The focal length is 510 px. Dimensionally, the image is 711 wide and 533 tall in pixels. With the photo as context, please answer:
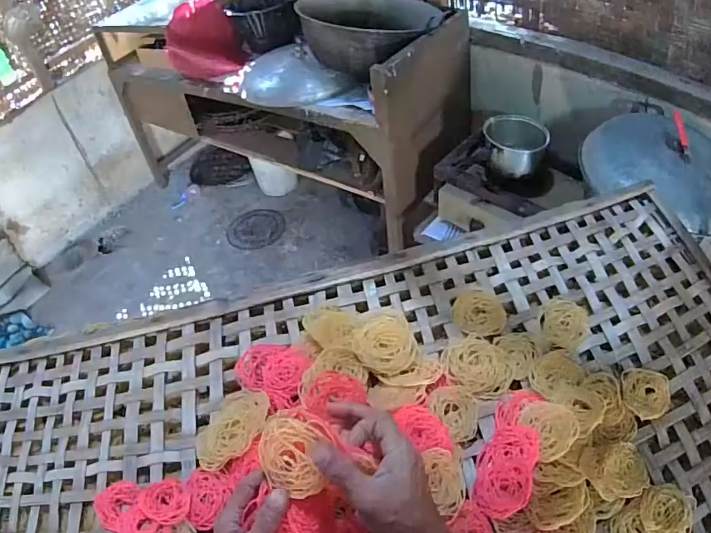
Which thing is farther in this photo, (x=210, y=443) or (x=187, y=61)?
(x=187, y=61)

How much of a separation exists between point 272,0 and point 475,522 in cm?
176.4

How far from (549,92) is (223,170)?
150.0cm

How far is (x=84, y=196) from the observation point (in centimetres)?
209.3

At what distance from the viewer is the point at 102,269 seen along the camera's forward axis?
202.9 centimetres

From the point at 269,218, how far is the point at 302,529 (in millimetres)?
1802

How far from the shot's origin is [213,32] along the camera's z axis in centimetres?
157.2

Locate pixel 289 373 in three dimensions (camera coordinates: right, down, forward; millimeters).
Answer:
(-76, 128, 599)

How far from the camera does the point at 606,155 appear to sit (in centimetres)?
102.1

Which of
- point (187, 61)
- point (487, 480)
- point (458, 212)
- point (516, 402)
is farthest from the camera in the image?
point (187, 61)

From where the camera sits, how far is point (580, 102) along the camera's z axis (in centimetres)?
139.9

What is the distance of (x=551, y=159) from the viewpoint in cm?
131.2

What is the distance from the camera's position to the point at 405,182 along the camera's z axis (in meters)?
1.429

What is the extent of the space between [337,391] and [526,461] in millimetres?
222

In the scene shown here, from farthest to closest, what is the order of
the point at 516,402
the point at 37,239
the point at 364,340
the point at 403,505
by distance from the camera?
the point at 37,239, the point at 364,340, the point at 516,402, the point at 403,505

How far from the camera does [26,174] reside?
6.052 ft

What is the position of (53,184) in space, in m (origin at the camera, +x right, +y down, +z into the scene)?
(-1.314, -0.365, 1.945)

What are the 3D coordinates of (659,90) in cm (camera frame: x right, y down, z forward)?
(92.8, -50.2, 126.4)

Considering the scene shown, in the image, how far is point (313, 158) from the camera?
1.660 m

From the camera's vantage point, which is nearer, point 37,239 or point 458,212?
point 458,212

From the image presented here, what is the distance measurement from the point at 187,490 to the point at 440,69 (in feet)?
4.130

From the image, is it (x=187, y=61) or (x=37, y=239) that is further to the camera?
(x=37, y=239)

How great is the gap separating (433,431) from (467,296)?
0.704ft
